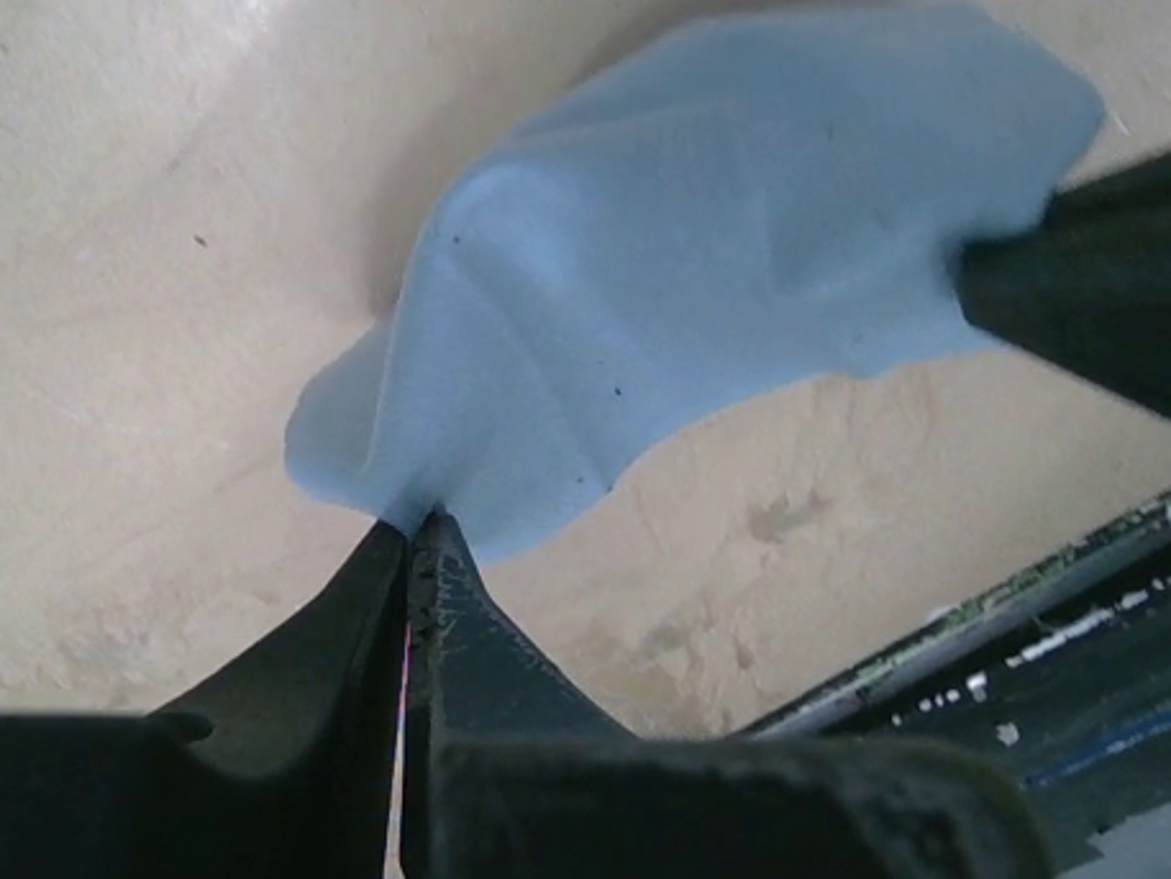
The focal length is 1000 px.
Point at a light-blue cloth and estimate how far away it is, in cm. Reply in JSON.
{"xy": [728, 221], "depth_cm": 12.9}
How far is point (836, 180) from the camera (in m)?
0.122
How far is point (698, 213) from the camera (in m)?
0.131
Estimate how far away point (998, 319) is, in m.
0.113
